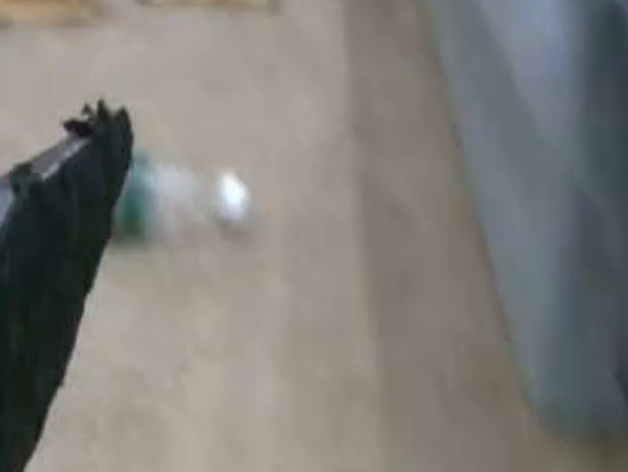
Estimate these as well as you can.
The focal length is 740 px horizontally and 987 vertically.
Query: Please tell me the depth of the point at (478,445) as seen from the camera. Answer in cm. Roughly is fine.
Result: 58 cm.
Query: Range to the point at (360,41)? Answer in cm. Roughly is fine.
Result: 102 cm.
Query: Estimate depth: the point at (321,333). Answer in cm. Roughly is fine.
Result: 66 cm.
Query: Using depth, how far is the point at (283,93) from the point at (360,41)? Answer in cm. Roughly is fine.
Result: 15 cm.
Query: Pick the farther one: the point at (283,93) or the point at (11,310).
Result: The point at (283,93).
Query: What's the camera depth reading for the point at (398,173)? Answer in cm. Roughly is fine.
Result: 81 cm.
